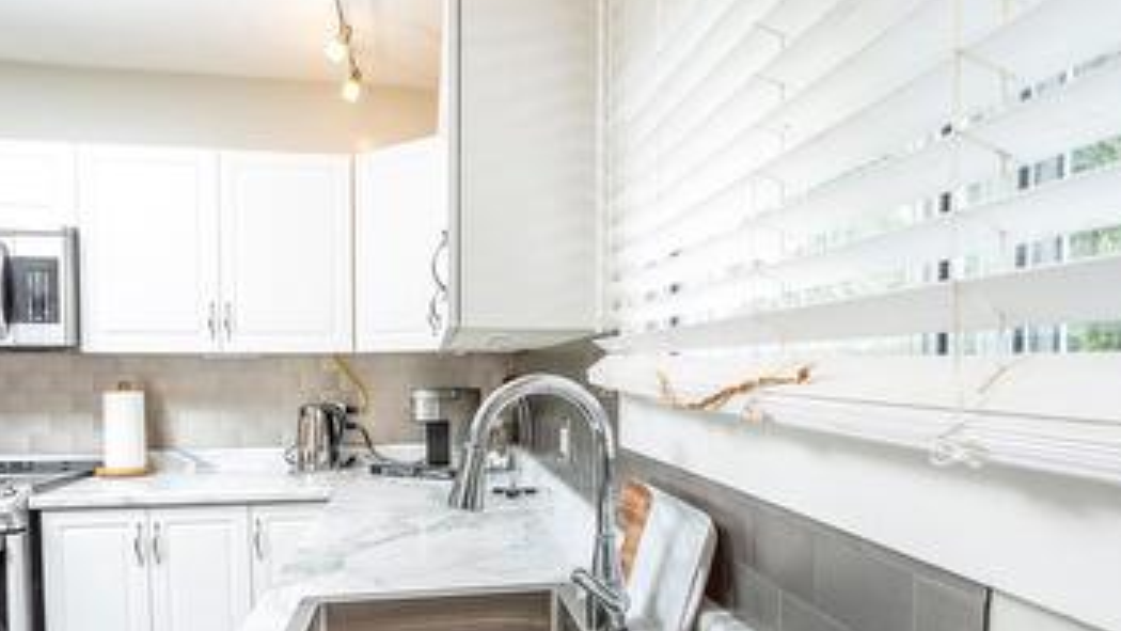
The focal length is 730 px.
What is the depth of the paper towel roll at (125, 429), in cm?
270.1
